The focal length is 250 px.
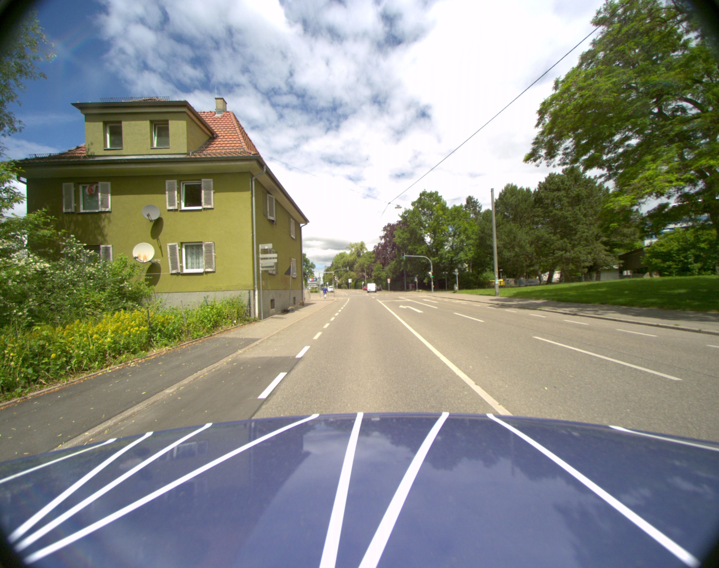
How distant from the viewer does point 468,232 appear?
142 feet

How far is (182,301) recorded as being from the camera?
35.6 ft

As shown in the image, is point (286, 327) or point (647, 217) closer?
point (286, 327)

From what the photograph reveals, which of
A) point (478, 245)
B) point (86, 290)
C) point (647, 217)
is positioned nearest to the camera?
point (86, 290)

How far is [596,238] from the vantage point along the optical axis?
1600 inches

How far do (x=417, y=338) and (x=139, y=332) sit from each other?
717cm

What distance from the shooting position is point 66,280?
21.6ft

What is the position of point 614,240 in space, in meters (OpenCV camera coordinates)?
(38.37, -6.97, 38.17)

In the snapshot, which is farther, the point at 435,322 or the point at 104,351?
the point at 435,322

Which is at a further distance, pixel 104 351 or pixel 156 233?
pixel 156 233

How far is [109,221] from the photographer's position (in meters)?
10.9

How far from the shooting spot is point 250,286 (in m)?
10.8

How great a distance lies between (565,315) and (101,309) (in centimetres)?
1698

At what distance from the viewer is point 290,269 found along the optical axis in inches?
592

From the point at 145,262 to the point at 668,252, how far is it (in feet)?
128

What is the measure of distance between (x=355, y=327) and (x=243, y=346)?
13.8 feet

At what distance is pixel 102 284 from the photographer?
715 cm

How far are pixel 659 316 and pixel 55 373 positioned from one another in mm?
17425

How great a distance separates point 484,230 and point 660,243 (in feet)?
58.0

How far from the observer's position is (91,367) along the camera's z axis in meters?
4.76

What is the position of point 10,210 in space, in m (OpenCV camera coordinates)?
(-6.55, -1.43, 4.73)

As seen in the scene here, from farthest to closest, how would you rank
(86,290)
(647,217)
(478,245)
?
(478,245) > (647,217) > (86,290)

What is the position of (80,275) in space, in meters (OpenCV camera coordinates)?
(-7.98, -0.32, 7.19)
